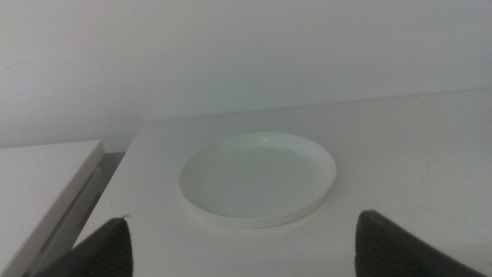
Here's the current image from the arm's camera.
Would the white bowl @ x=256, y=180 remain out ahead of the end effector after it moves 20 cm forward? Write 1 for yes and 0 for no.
1

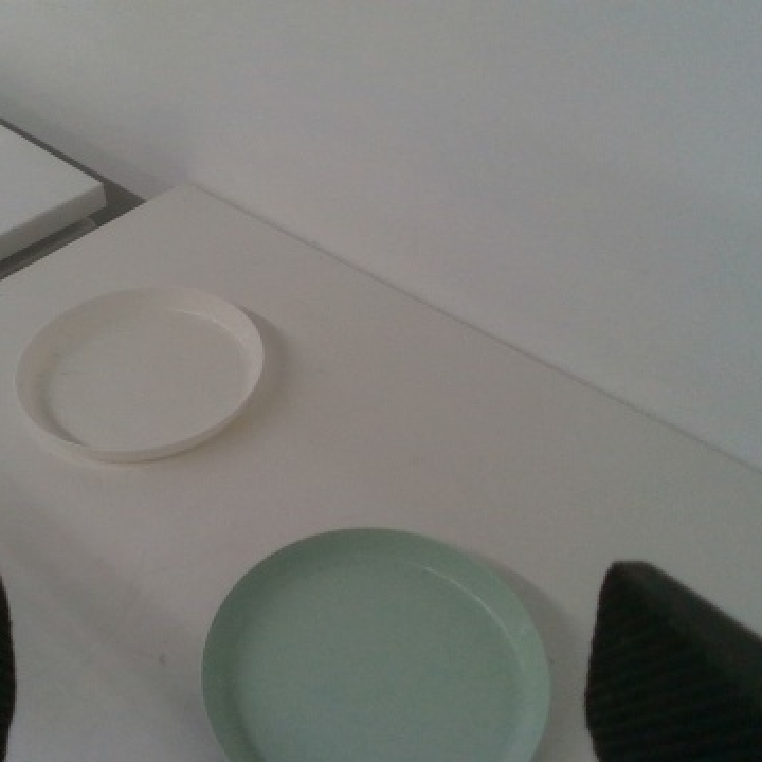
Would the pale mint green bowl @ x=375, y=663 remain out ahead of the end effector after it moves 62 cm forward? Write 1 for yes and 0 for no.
0

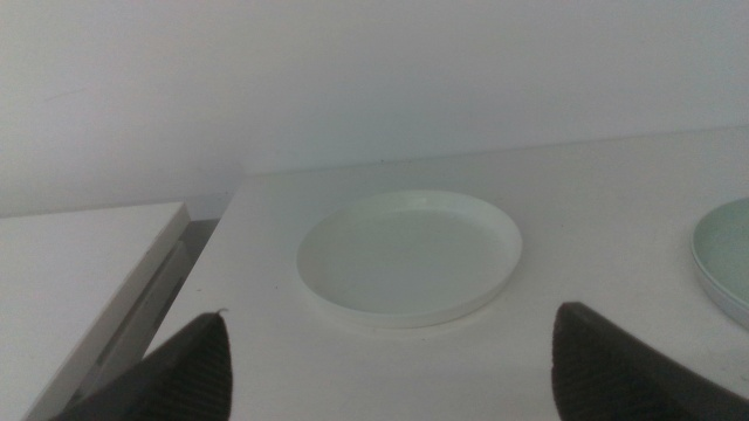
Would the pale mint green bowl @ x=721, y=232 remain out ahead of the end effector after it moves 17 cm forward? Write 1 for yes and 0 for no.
1

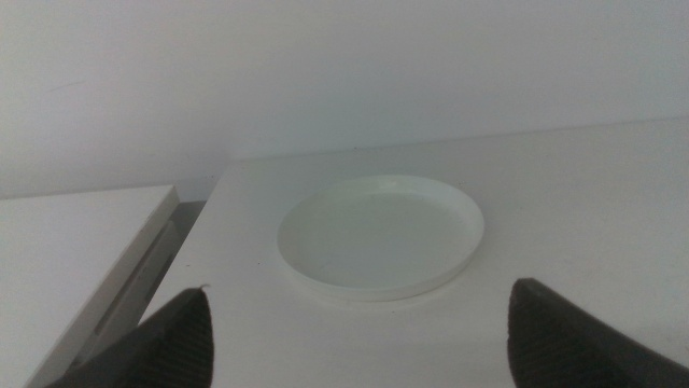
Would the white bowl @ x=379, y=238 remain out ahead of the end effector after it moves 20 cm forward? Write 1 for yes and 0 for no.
1

